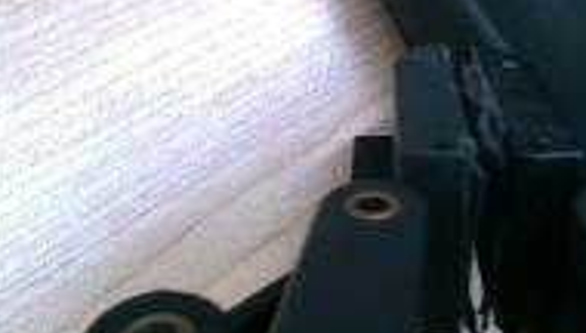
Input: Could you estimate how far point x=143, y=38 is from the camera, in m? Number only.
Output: 0.114
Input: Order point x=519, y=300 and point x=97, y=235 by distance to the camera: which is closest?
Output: point x=519, y=300
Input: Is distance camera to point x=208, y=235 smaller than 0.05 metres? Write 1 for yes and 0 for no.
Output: 0
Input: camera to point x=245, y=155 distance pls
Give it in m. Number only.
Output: 0.114
